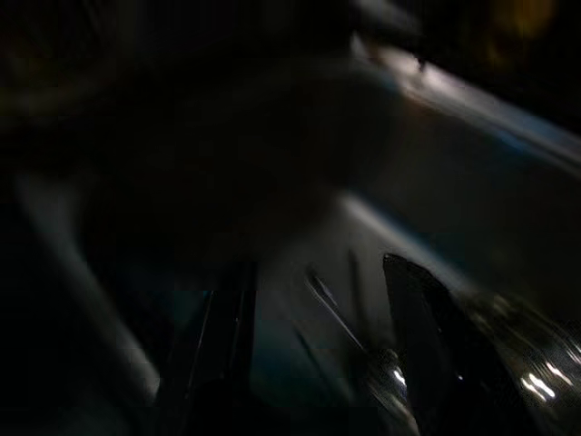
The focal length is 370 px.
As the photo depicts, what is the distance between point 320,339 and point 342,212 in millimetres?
159

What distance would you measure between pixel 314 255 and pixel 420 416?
1.186ft

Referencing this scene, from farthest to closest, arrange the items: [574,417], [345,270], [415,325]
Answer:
1. [345,270]
2. [574,417]
3. [415,325]

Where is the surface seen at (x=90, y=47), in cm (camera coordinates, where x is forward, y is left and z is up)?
(25.7, 13.9, 11.7)

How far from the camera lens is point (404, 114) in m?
0.381

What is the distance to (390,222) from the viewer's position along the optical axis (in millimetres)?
444

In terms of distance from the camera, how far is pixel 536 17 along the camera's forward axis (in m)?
0.347

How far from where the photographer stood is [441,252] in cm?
41.1

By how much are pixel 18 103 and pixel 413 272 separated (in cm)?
26.8

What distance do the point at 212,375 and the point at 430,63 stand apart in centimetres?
38.8

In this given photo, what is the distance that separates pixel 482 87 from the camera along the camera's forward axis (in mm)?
343

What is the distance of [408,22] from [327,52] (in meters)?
0.086

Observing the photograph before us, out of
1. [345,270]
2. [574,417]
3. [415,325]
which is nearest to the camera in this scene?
[415,325]

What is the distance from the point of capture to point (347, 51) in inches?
15.55

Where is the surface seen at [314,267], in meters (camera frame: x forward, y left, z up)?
(0.434, -0.032, -0.064)

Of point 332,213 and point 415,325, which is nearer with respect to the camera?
point 415,325

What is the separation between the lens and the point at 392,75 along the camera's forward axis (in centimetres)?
37.7

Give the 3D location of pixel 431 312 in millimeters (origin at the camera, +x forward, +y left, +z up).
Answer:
(81, -32, -22)

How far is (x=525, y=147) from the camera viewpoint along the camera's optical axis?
1.034 feet

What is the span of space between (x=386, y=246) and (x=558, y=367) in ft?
0.642

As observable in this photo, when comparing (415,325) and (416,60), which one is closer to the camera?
(415,325)

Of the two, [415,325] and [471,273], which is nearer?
[415,325]

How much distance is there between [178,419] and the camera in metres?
0.063
